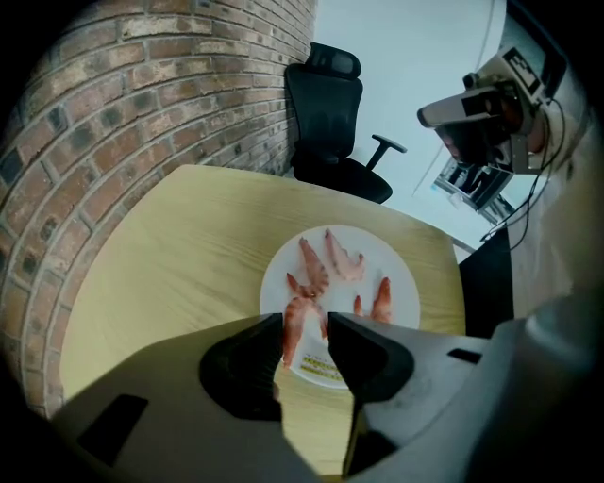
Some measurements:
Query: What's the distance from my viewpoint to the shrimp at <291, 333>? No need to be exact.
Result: Maybe 0.10 m.
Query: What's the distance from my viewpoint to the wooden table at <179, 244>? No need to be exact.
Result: Maybe 0.15 m.
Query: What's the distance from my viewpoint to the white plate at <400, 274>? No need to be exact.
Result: Maybe 0.13 m.
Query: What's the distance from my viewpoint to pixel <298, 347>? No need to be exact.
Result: Maybe 0.10 m.
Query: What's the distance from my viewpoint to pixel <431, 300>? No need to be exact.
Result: Maybe 0.13 m.
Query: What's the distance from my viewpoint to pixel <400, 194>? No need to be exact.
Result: Maybe 1.11 m.
